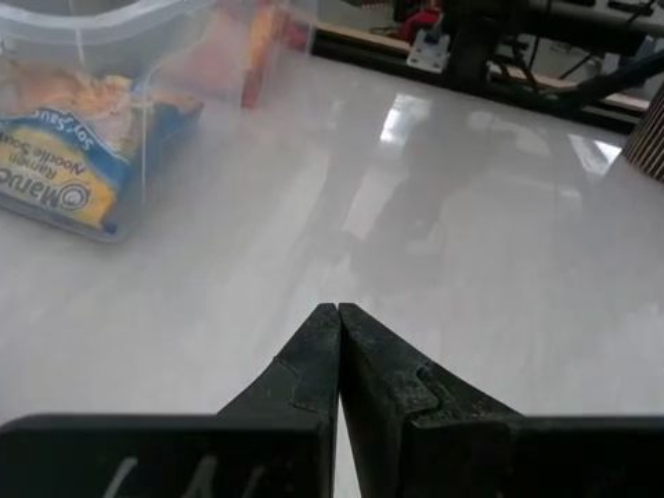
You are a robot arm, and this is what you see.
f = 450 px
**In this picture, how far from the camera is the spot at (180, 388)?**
About 22.9 cm

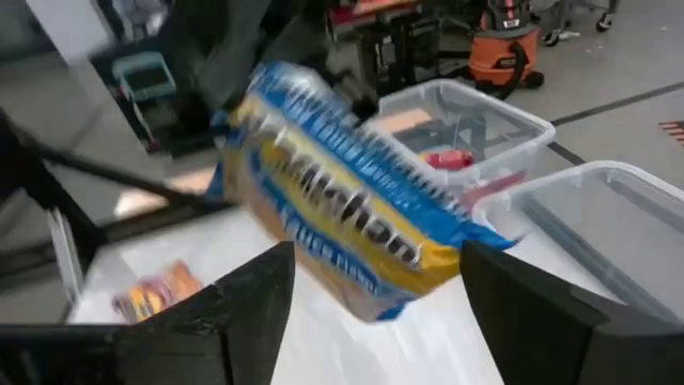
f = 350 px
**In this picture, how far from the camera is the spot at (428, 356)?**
About 40.1 cm

